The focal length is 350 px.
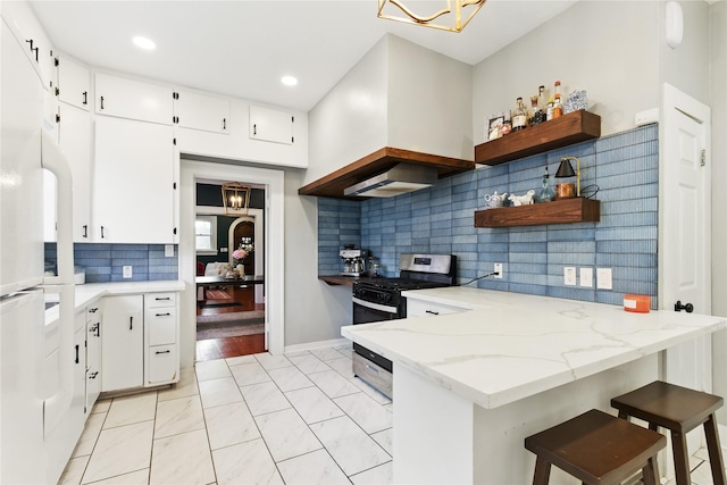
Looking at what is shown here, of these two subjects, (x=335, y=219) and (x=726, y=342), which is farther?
(x=335, y=219)

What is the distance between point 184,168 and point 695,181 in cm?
398

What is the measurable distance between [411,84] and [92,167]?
268cm

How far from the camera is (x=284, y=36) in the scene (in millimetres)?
2494

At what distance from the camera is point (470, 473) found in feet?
3.36

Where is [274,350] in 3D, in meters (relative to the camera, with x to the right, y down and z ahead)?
(-1.00, 1.21, 3.93)

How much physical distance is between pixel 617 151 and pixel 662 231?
19.0 inches

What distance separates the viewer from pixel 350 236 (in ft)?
14.6

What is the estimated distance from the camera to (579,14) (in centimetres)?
211

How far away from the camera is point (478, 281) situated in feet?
9.18

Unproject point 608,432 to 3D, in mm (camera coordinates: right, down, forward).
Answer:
(787, 610, 1124)

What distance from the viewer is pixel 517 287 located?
2.49m

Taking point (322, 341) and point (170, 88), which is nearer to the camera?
point (170, 88)

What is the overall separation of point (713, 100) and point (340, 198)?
10.8 ft

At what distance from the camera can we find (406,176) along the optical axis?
271cm

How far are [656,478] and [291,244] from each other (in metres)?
3.51

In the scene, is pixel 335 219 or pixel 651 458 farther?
pixel 335 219

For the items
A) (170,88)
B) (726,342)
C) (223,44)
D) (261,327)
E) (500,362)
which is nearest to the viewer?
(500,362)

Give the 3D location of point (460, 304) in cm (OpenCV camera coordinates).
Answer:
(59, 38, 214)

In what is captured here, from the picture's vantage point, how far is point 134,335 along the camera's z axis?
9.37ft

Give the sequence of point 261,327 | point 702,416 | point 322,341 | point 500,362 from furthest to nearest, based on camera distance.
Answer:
point 261,327, point 322,341, point 702,416, point 500,362

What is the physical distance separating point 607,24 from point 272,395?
3384 millimetres

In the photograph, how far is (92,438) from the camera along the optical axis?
2209 millimetres
